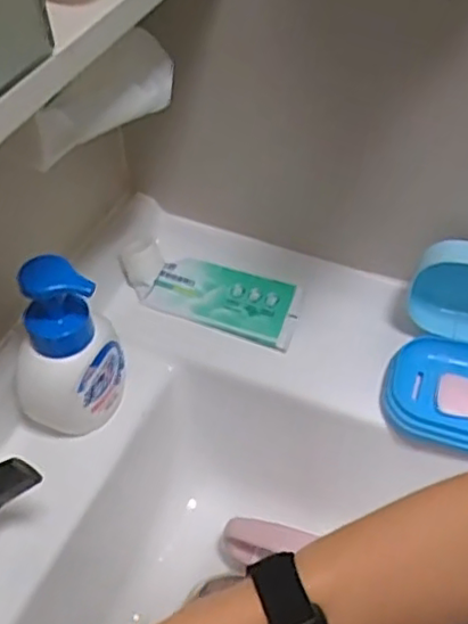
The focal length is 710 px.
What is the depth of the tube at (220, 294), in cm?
64.6
